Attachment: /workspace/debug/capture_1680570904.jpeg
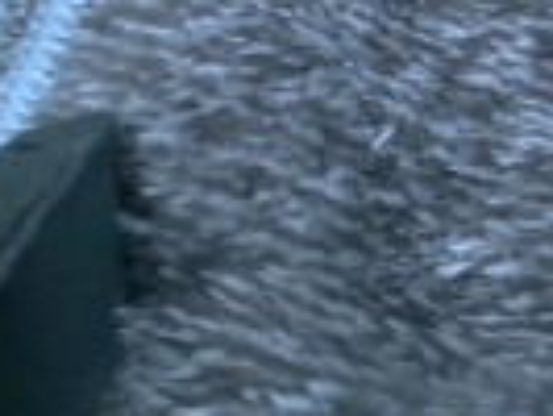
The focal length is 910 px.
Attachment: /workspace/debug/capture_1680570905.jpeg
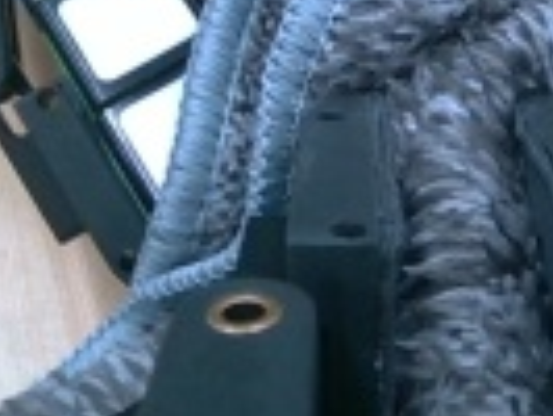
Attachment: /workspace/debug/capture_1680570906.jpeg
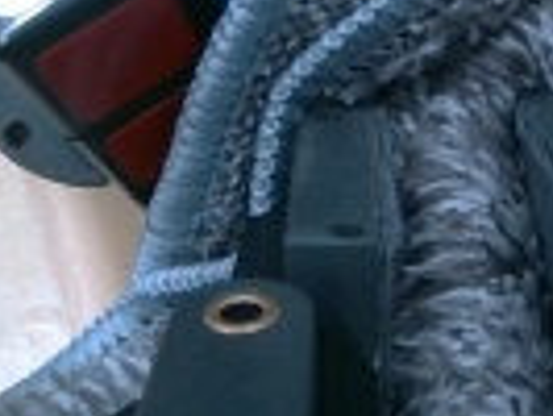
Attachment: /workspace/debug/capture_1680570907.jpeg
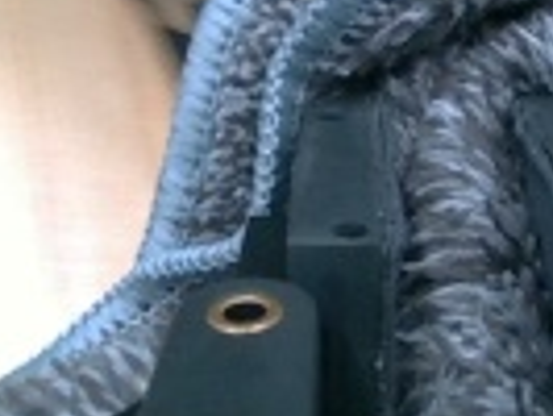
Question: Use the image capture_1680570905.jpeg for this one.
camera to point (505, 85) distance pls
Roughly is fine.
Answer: Roughly 100mm.

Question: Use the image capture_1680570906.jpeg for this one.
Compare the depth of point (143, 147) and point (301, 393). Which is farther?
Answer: Point (143, 147).

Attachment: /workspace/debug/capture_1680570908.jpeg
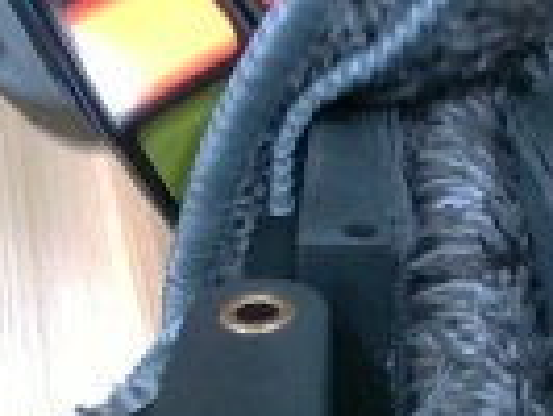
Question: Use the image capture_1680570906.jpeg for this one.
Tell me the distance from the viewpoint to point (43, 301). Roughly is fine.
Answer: Roughly 202mm.

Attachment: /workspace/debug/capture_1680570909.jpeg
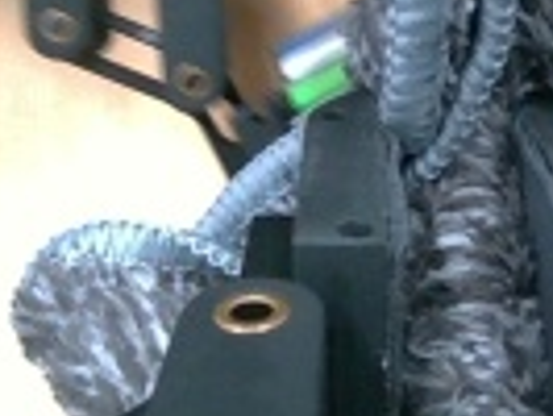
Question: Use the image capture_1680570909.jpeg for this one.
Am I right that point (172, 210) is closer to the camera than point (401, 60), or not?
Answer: Nope.

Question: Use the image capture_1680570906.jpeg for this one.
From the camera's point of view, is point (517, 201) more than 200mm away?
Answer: Nope.

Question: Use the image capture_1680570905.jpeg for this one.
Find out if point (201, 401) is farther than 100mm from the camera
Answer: Nope.

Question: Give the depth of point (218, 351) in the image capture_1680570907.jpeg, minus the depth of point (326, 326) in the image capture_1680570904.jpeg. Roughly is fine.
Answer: -24mm.

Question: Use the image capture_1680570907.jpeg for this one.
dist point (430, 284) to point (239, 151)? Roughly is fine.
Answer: Roughly 27mm.

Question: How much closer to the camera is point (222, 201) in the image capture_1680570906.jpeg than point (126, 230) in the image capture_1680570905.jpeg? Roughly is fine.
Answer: 35mm.

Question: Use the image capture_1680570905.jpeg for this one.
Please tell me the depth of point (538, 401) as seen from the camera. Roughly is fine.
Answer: Roughly 81mm.

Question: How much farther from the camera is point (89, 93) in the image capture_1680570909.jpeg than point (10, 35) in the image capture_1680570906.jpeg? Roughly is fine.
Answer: 165mm.

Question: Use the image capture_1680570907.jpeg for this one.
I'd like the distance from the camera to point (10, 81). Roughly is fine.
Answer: Roughly 245mm.

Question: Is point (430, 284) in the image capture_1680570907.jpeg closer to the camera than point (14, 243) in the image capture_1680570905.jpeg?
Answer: Yep.

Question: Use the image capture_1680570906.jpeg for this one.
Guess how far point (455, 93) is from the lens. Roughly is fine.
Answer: Roughly 99mm.

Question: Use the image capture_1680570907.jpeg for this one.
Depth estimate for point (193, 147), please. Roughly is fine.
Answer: Roughly 104mm.

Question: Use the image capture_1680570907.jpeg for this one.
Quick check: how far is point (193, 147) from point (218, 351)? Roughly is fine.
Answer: Roughly 41mm.

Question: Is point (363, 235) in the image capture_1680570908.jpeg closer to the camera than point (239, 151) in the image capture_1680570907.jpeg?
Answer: Yep.

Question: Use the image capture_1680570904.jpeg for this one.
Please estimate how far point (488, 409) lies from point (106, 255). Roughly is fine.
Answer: Roughly 40mm.

